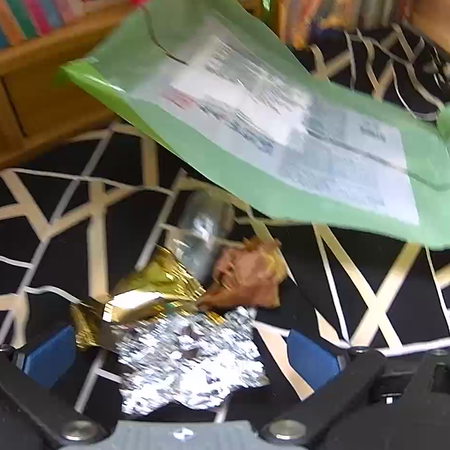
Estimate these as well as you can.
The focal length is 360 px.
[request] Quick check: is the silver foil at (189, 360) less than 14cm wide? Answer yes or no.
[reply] Yes
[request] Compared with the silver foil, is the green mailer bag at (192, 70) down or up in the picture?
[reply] up
